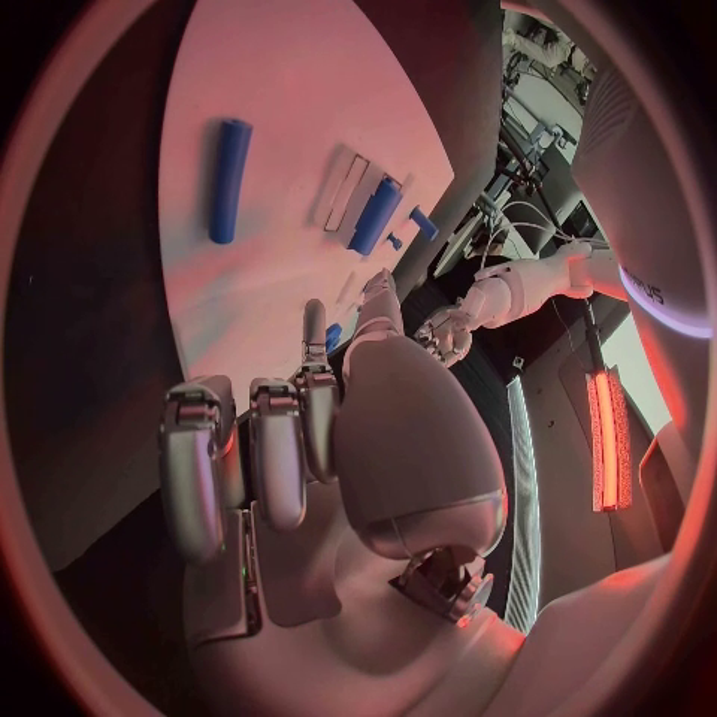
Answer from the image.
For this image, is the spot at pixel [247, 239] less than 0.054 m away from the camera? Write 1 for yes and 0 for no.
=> 0
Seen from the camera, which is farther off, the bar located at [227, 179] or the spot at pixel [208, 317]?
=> spot at pixel [208, 317]
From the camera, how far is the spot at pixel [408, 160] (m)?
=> 0.170
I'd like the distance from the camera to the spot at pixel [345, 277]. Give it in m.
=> 0.262
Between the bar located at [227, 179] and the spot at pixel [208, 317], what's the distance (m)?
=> 0.089
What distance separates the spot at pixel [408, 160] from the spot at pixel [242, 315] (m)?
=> 0.206
